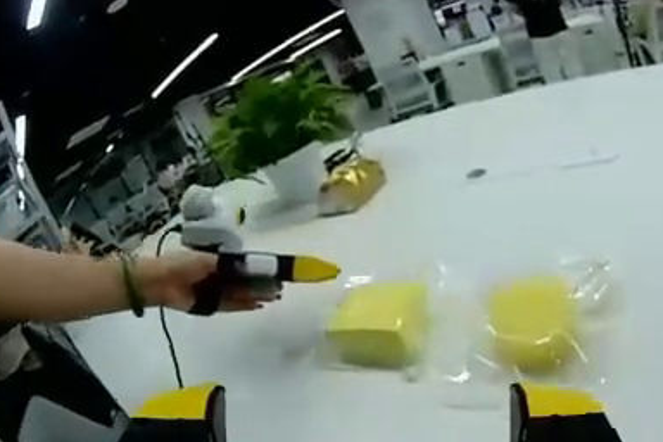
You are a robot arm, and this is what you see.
I'd like to know the width of the yellow silicone block at (377,328). 9.5 cm
Which is the more faraway one, the plant at (278,118) or the yellow silicone block at (377,328)? the plant
